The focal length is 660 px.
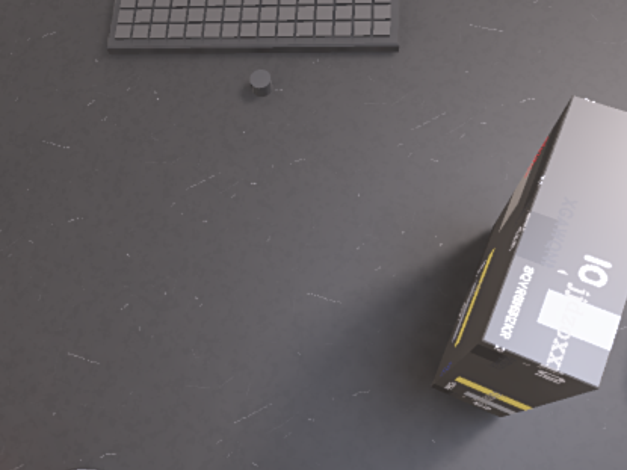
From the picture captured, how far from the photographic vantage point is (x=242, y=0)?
2.240 ft

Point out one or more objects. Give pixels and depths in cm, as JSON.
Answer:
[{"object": "box", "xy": [559, 263], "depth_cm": 35.9}]

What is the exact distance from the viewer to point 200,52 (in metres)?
0.677

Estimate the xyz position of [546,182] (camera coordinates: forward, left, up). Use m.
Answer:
(0.374, -0.126, 0.029)

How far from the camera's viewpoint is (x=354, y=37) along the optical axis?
0.661 meters

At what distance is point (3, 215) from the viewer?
2.081 ft

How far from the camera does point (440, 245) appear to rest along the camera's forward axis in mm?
602

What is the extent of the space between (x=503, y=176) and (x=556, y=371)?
30.9 centimetres

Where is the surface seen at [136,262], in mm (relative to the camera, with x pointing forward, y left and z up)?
(612, 167, -25)

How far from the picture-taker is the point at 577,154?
378 millimetres

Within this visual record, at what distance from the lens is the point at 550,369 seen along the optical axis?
34.3 centimetres

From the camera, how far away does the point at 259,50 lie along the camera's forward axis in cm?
67.1
